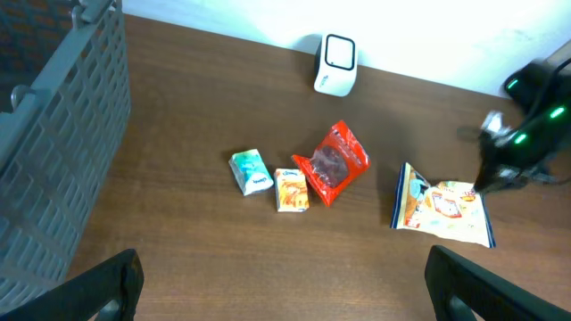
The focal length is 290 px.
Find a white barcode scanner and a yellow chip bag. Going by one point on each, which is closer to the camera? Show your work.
White barcode scanner: at (335, 54), depth ≈ 65.7 cm
Yellow chip bag: at (292, 200), depth ≈ 49.4 cm
Compare the depths: 49.4 < 65.7
Closer: yellow chip bag
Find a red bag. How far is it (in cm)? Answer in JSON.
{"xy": [337, 163], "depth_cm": 55.3}
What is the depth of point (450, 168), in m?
0.675
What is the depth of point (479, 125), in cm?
79.1
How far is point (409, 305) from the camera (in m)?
0.482
